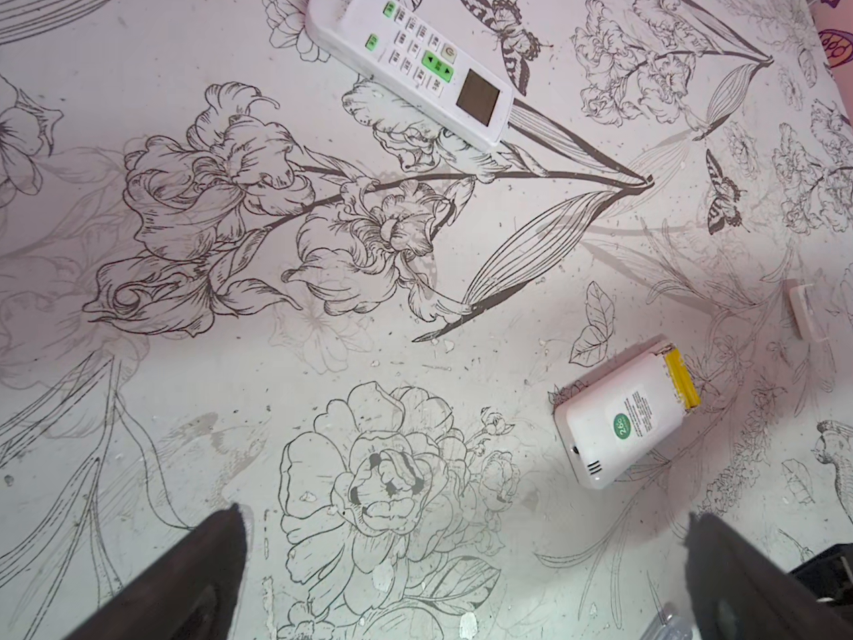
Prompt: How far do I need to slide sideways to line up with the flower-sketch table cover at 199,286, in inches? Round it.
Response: left by 5 inches

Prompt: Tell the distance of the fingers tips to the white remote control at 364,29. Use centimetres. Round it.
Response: 29 centimetres

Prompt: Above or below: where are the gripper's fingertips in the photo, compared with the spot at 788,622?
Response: above

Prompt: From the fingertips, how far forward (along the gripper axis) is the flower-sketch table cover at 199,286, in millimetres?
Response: 144 millimetres

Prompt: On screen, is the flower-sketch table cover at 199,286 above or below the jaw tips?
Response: above

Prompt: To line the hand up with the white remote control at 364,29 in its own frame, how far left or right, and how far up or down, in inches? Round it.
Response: left by 2 inches / up by 4 inches

